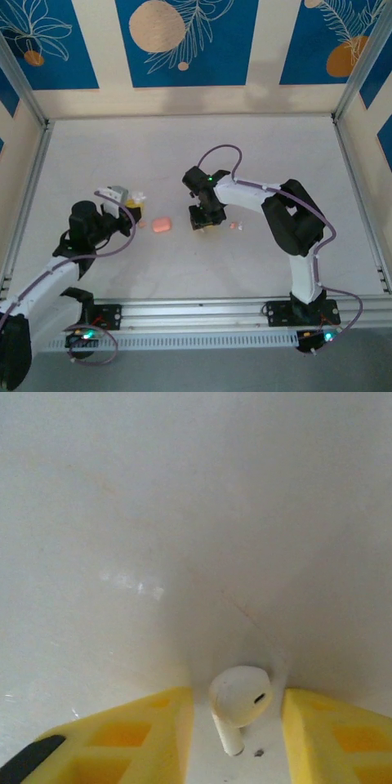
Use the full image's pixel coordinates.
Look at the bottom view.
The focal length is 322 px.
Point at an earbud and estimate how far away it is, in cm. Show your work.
Position in the image: (239, 694)
Edge pixels: (209, 691), (256, 718)
Apparent span = √((256 - 209)² + (718 - 691)²) = 54 px
True span ≈ 1.5 cm
Depth = focal length × true span / apparent span = 322 × 1.5 / 54 = 8.9 cm
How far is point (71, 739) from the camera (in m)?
0.062
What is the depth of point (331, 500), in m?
0.067
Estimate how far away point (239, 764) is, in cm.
10.6
